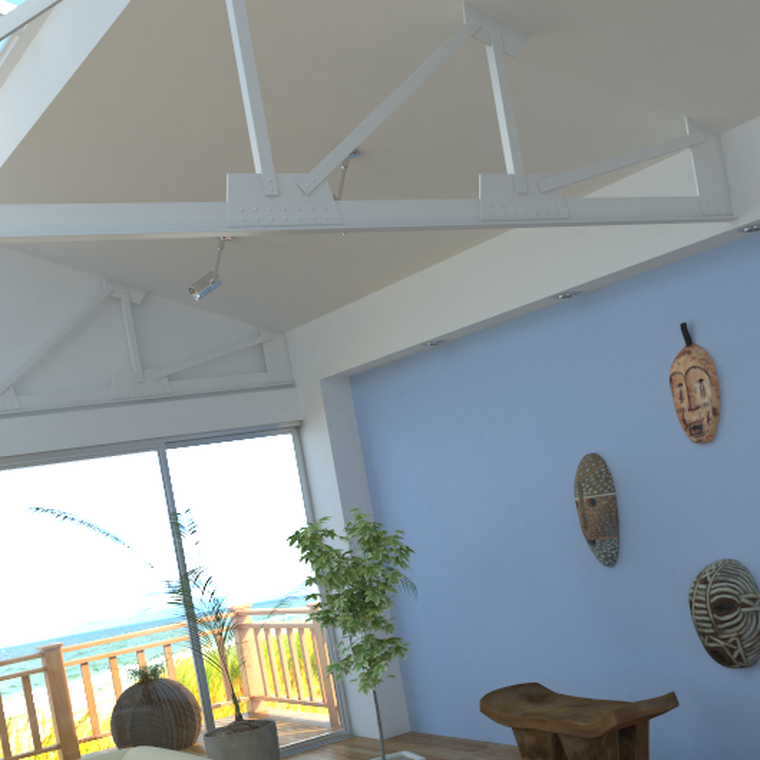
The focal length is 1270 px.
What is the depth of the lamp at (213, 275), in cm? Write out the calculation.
Opposite edges: (231, 238), (195, 300)
True size ≈ 36.0 cm
Apparent size = √((231 − 195)² + (300 − 238)²) = 72 px
Depth = focal length × true size / apparent size = 1270 × 36.0 / 72 = 635.0 cm
